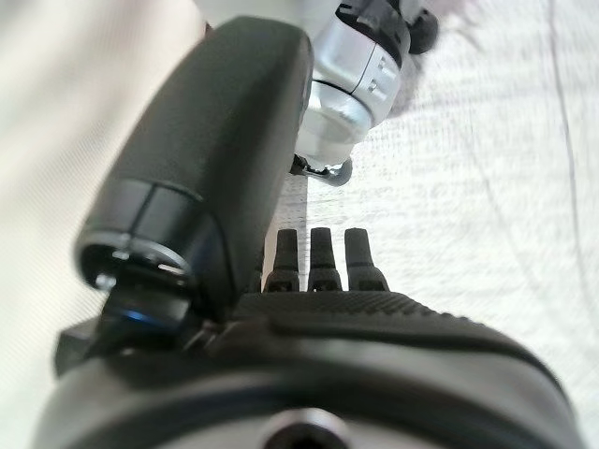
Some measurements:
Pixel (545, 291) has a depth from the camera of 20.1 inches.
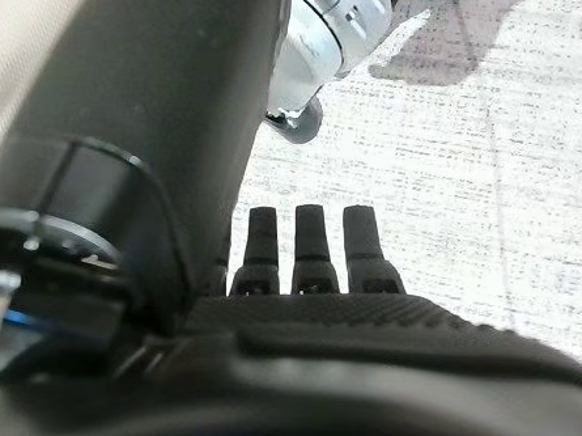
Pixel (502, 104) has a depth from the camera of 22.5 inches.
